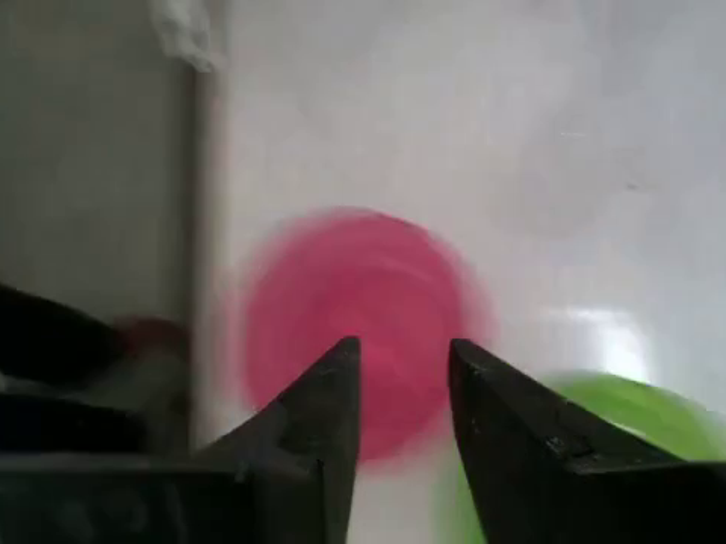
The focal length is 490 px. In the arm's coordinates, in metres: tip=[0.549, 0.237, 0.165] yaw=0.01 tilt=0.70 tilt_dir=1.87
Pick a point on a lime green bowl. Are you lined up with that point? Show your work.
Lime green bowl: pixel (643, 416)
Spot straight below the gripper: (451, 398)
Gap right in the picture ≈ 0.088 m
Gap up in the picture ≈ -0.009 m
Picture right, in the arm's axes = (cos(yaw), sin(yaw)) = (cos(0.01), sin(0.01)) = (1.000, 0.010)
Picture up, in the arm's axes = (-sin(yaw), cos(yaw)) = (-0.010, 1.000)
Move = gap right × picture right + gap up × picture up = 0.088 × (1.000, 0.010) + (-0.009) × (-0.010, 1.000) = (0.088, -0.008) m
New position = tip + move = (0.549, 0.237) + (0.088, -0.008) = (0.637, 0.229) m
Length of the move = √(0.088² + (-0.008)²) = 0.088 m
Lined up (within 0.02 m)? 0.088 ≥ 0.02, so no
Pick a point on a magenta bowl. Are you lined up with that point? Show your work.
Magenta bowl: pixel (356, 324)
Spot straight below the gripper: (451, 398)
Gap right in the picture ≈ -0.049 m
Gap up in the picture ≈ 0.039 m
Picture right, in the arm's axes = (cos(yaw), sin(yaw)) = (cos(0.01), sin(0.01)) = (1.000, 0.010)
Picture up, in the arm's axes = (-sin(yaw), cos(yaw)) = (-0.010, 1.000)
Move = gap right × picture right + gap up × picture up = -0.049 × (1.000, 0.010) + 0.039 × (-0.010, 1.000) = (-0.049, 0.039) m
New position = tip + move = (0.549, 0.237) + (-0.049, 0.039) = (0.500, 0.276) m
Length of the move = √((-0.049)² + 0.039²) = 0.063 m
Lined up (within 0.02 m)? 0.063 ≥ 0.02, so no
